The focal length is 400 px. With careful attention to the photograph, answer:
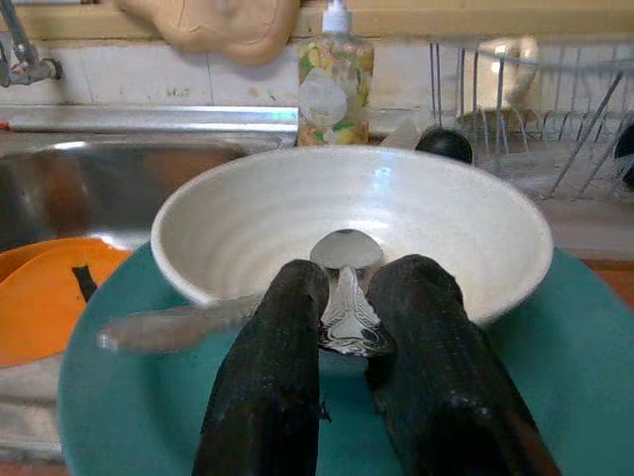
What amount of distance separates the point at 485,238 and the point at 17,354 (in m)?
0.40

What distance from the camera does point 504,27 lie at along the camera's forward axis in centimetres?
49.6

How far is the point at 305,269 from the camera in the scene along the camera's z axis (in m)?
0.09

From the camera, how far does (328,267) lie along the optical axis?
211 millimetres

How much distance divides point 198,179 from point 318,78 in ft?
0.86

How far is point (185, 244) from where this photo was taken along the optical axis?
17.7cm

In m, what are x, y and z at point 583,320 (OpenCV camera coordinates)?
(0.119, 0.038, 0.174)

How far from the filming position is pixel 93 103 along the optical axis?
0.60 metres

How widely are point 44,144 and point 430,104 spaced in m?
0.52

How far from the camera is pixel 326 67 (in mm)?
413

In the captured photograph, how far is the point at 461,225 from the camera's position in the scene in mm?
205

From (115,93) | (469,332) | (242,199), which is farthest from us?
(115,93)

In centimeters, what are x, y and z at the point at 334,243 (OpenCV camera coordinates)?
(1.1, 0.5, 22.5)

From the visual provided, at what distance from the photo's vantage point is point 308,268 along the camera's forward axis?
93 millimetres

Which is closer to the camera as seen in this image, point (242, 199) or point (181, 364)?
point (181, 364)

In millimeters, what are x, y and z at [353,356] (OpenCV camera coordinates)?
(8, 26, 85)

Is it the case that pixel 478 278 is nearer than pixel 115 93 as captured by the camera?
Yes

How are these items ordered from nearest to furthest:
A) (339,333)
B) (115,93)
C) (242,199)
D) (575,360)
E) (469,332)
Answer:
1. (469,332)
2. (339,333)
3. (575,360)
4. (242,199)
5. (115,93)

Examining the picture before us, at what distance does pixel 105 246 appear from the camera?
0.49 metres

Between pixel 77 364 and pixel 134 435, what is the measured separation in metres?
0.04

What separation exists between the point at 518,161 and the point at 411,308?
13.66 inches

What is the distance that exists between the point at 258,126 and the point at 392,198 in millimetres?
351

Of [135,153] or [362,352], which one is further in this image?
[135,153]
